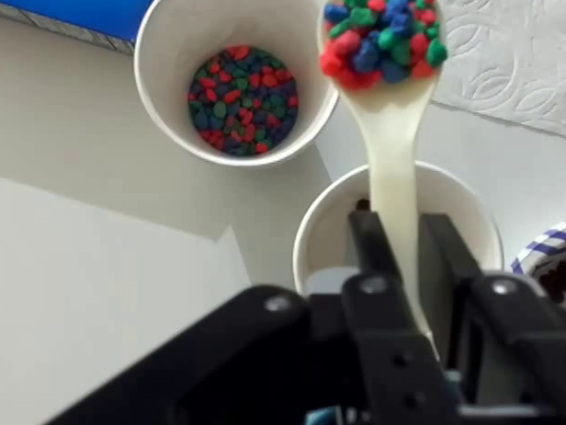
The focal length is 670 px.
<question>Report the depth value at the spot at (390, 83). (in cm)</question>
<answer>About 18.6 centimetres.</answer>
<question>Could you figure out which of the spot at (456, 72) and the spot at (376, 195) is farther away?</question>
<answer>The spot at (456, 72).</answer>
<question>Let me know the depth of the spot at (31, 18). (in cm)</question>
<answer>About 36.2 centimetres.</answer>
<question>Compute the depth of the spot at (180, 95) in camera coordinates. (in cm)</question>
<answer>About 35.5 centimetres.</answer>
<question>Calculate the distance from the spot at (180, 95) to the spot at (376, 195). (in cm)</question>
<answer>About 20.0 centimetres.</answer>
<question>Looking at this photo, what's the depth of the spot at (484, 51)? (in cm)</question>
<answer>About 39.9 centimetres.</answer>
<question>Can you tell if the spot at (425, 233) is more than 7 centimetres away from the camera? Yes or no?</question>
<answer>Yes.</answer>
